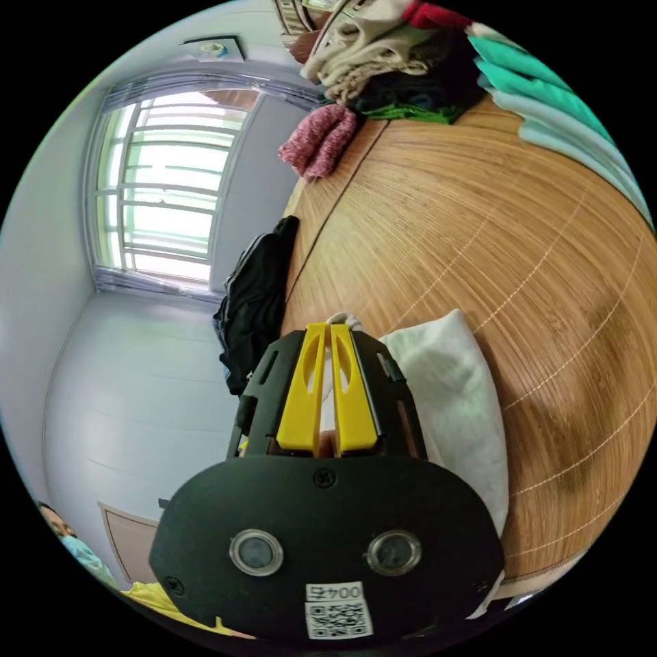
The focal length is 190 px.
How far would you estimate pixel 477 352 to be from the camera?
12.3 cm

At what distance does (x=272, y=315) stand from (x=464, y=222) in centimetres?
67.6

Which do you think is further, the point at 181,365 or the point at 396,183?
the point at 181,365

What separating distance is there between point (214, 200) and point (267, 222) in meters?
0.69

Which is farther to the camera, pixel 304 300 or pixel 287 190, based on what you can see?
pixel 287 190

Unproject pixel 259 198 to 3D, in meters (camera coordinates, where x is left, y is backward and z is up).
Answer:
(0.730, -1.614, 1.410)

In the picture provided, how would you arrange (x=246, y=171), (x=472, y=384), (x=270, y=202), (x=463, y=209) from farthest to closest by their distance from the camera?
1. (x=270, y=202)
2. (x=246, y=171)
3. (x=463, y=209)
4. (x=472, y=384)

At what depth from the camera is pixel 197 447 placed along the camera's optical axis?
1.53 meters

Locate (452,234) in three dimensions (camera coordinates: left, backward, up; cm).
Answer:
(-13.6, -17.0, 11.1)

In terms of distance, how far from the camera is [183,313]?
225.6 centimetres

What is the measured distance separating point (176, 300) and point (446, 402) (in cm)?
324.9

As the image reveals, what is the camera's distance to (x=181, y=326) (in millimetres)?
2152

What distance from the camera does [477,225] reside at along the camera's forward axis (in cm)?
14.1

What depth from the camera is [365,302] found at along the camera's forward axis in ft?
0.97

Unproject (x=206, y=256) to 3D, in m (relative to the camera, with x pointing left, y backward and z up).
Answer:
(1.628, -2.083, 1.020)

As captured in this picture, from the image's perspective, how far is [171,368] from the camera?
5.969 feet

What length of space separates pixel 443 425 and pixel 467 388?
0.122 feet

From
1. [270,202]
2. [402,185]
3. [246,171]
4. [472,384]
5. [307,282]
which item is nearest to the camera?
[472,384]

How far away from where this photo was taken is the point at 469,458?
0.11 metres

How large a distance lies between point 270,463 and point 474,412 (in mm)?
147

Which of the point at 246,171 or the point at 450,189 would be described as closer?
the point at 450,189

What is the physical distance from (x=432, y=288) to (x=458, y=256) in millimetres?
45

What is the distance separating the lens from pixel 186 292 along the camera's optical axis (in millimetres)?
2207
